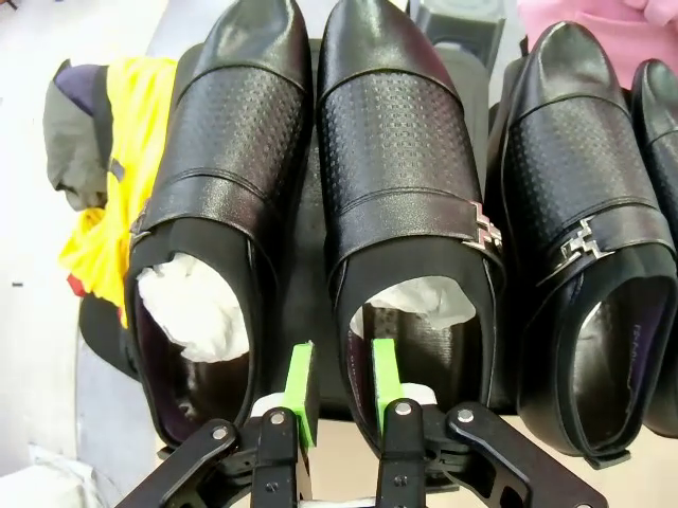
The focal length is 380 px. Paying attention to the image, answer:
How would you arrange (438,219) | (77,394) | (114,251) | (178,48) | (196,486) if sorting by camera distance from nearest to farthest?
(196,486) < (438,219) < (114,251) < (77,394) < (178,48)

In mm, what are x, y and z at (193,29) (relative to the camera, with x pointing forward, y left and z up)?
(1426, 667, 1042)

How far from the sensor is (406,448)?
0.084 meters

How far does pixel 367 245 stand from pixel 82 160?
2.267ft

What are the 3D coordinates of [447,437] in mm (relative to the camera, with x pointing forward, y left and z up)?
(92, -28, -47)

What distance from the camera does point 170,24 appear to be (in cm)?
144.0

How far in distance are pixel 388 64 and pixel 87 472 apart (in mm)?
1727

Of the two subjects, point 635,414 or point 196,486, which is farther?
point 635,414

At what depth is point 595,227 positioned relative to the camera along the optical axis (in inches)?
6.20

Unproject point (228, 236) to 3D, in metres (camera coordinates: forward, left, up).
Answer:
(0.155, 0.047, 0.010)

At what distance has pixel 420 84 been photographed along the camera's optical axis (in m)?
0.166

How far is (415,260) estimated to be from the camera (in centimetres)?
14.0

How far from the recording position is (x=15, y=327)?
4.136 feet

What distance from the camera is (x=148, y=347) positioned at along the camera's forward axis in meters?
0.180

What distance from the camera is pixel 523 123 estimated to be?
202 mm

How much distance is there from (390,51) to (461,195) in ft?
0.272

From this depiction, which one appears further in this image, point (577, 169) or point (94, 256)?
point (94, 256)

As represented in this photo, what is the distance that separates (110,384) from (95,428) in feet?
0.700

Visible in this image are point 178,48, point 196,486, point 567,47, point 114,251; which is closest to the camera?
point 196,486

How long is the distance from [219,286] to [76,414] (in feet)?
5.118

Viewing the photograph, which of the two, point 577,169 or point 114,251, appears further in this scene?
point 114,251

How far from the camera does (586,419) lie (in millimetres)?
180

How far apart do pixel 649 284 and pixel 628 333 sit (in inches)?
1.39
